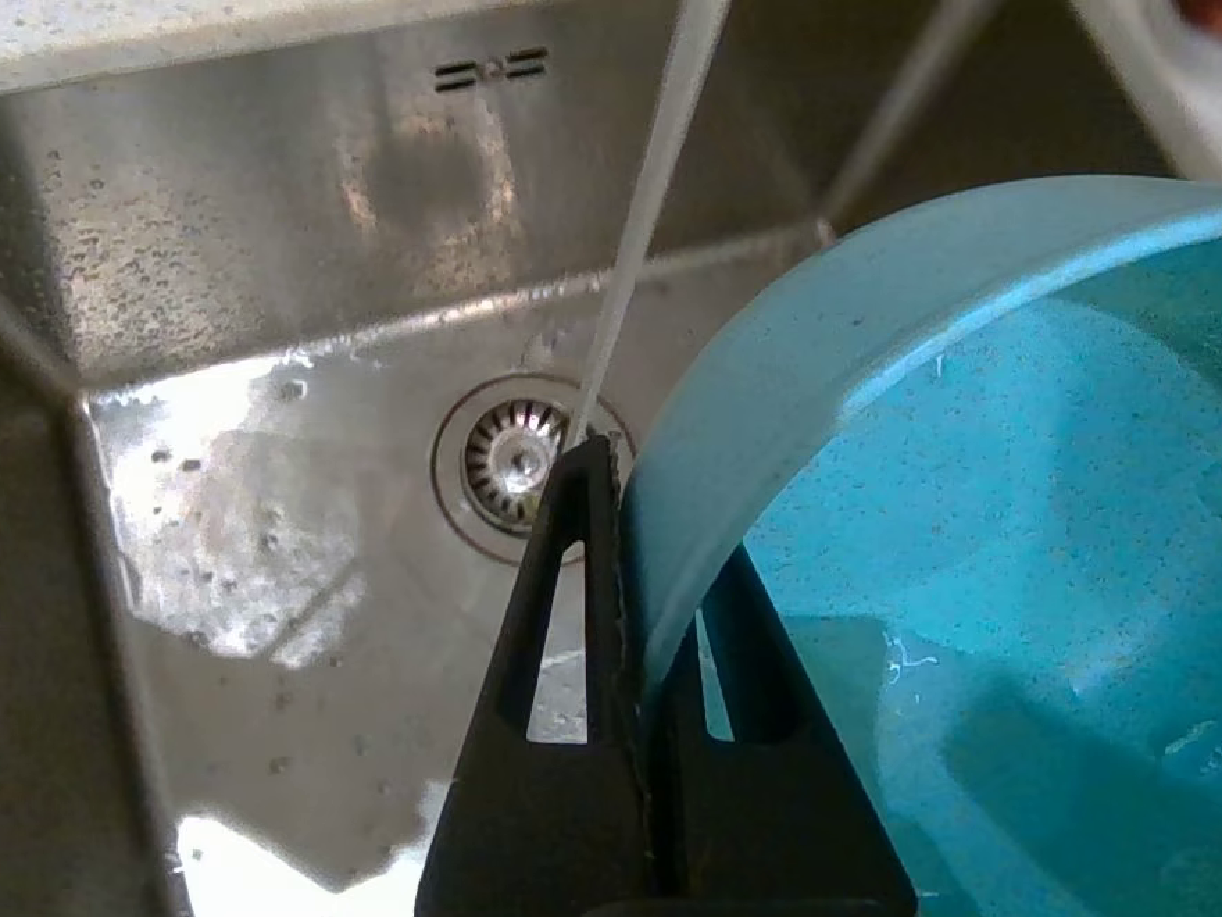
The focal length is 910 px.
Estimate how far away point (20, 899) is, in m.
0.30
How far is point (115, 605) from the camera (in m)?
0.46
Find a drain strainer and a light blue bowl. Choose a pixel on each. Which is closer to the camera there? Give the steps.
Drain strainer: pixel (504, 428), depth ~ 50.8 cm
Light blue bowl: pixel (1040, 432), depth ~ 14.9 cm
Depths: 14.9 < 50.8
Closer to the camera: light blue bowl
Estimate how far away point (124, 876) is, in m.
0.38
